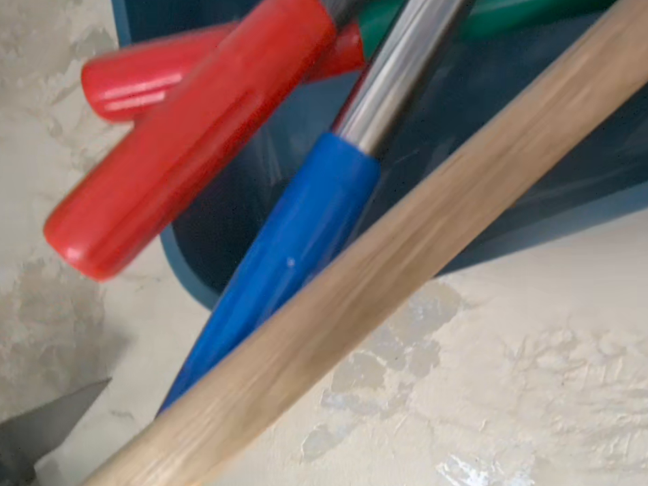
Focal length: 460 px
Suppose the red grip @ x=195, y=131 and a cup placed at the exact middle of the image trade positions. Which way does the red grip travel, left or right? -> right
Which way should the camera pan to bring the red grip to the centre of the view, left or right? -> left
